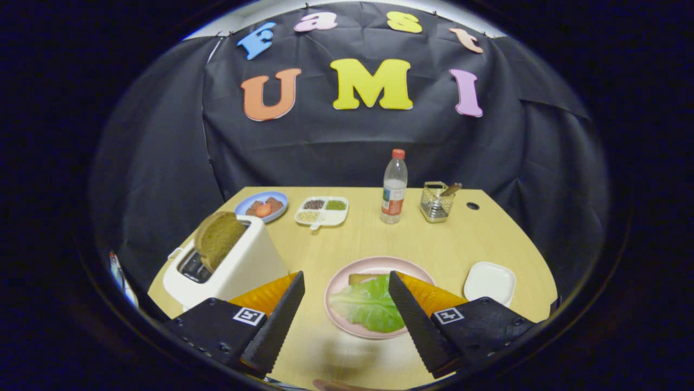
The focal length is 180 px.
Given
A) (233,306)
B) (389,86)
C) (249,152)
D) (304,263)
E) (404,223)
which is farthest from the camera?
(249,152)

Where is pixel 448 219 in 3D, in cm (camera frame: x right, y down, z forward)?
(32.4, 7.7, 51.9)

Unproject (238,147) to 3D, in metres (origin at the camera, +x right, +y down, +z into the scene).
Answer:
(-0.570, -0.298, 0.709)

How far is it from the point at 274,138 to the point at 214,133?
1.237ft

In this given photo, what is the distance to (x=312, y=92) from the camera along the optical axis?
2.044 ft

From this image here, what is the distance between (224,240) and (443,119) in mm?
930

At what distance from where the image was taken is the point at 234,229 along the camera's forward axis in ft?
0.695

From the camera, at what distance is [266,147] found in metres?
0.735

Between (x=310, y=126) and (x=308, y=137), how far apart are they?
59 millimetres

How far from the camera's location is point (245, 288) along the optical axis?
0.165m

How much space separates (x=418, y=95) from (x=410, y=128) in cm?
20.0

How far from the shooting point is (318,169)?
81.6 cm

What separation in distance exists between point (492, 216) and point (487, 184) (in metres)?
0.437

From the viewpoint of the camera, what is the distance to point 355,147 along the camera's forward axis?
2.520ft

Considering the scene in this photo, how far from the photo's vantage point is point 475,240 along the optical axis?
407 mm

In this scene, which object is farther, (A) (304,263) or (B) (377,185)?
(B) (377,185)

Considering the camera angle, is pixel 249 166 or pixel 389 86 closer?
pixel 389 86

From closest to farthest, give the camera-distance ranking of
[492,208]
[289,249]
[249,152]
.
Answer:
[289,249], [492,208], [249,152]

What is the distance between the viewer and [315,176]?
0.834 metres

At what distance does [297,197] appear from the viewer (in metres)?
0.662

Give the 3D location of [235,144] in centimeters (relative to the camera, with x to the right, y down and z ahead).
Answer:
(-58.8, -31.7, 69.6)

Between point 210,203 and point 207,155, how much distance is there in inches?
11.82

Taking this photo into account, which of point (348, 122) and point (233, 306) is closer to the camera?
point (233, 306)
